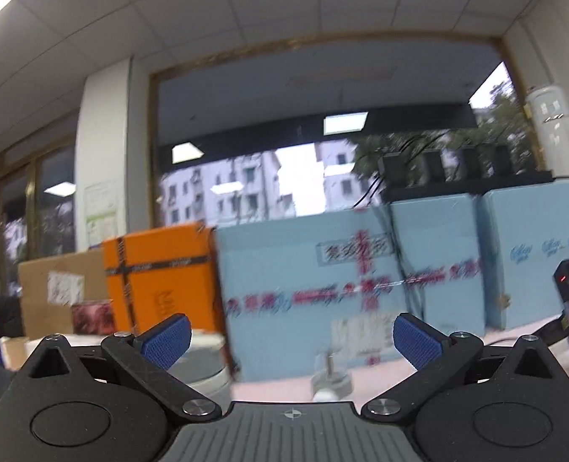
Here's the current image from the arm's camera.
Input: Give the 3D distance separating the brown carton @ (60,292) and the orange box @ (161,275).
Output: about 36 cm
Input: In terms of depth, which comes first from the camera: the brown carton @ (60,292) or the orange box @ (161,275)?
Output: the orange box
Input: Is the surface at (529,141) nearer the camera than the surface at (181,148), or is it the reverse?
Output: the surface at (529,141)
Input: How far away does the surface at (303,90) sit from the point where this was shot?
Output: about 330 cm
Input: Answer this for the image: the surface at (115,296) closer to the camera than the surface at (216,180)? Reply YES or NO.
Output: YES
Input: How far are the surface at (303,90) and the surface at (529,141) from each other?
Output: about 250 cm
Input: How much distance separates the camera from the surface at (384,324)?
Output: about 52 cm
